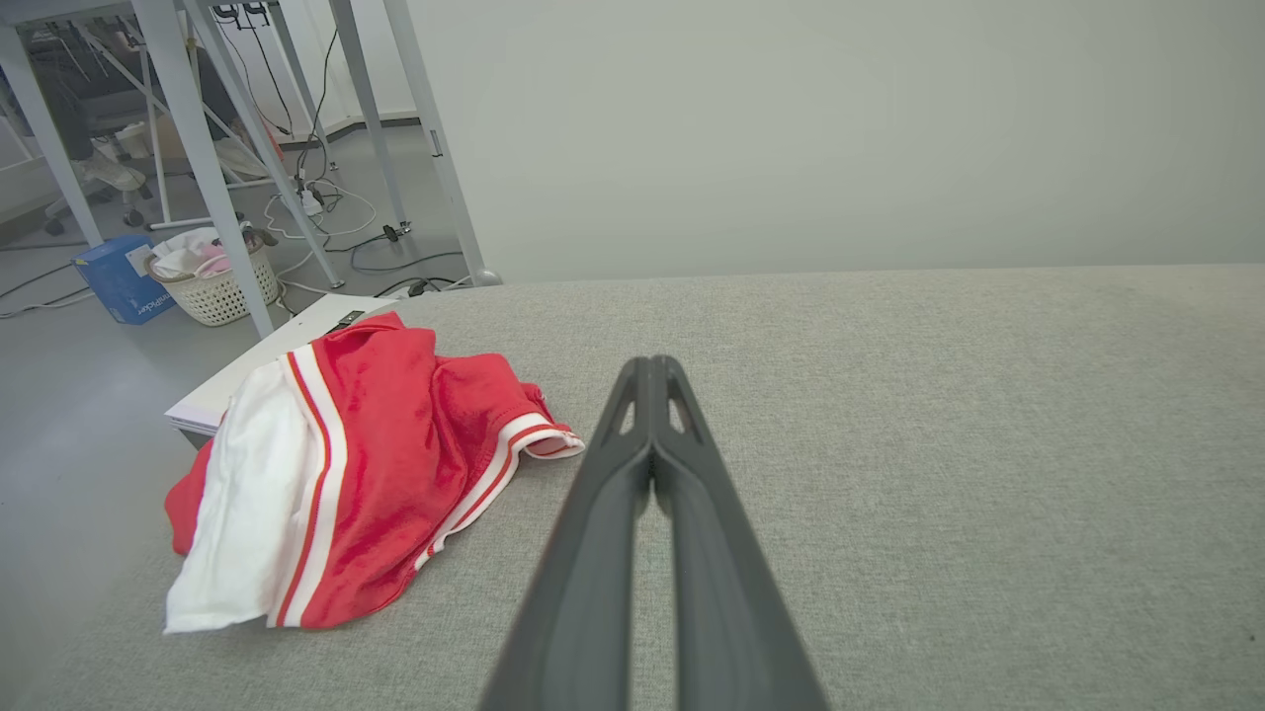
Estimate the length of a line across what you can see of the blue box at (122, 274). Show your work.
Real size ≈ 22.1 cm
Edges: (106, 241), (145, 321)
Size in the image = √((145 - 106)² + (321 - 241)²) = 89 px
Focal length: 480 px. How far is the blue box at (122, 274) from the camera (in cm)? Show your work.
Depth = focal length · real size / size in the image = 480 · 22.1 / 89 = 119.2 cm
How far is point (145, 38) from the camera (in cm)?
71.3
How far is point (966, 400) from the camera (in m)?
0.294
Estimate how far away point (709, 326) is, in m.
0.383
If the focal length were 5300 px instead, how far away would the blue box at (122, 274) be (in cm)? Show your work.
Depth = focal length · real size / size in the image = 5300 · 22.1 / 89 = 1316.1 cm
